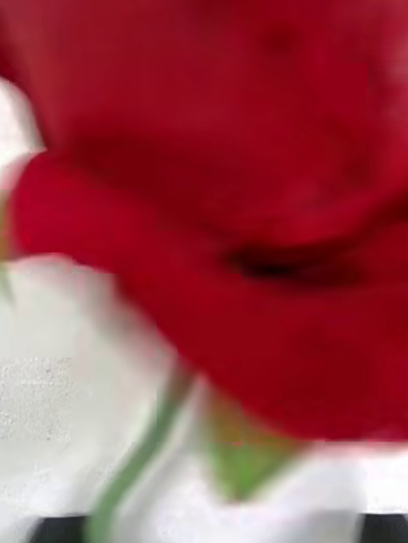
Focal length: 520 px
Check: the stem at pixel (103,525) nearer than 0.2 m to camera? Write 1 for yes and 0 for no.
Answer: 1
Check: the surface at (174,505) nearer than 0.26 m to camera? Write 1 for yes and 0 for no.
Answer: 1
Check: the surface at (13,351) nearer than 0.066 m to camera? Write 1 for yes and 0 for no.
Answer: 0
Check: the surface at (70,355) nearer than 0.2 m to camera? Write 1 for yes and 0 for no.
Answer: 1
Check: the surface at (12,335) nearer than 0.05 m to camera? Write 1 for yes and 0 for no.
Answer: 0
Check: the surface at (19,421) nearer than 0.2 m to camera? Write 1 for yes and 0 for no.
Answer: 1
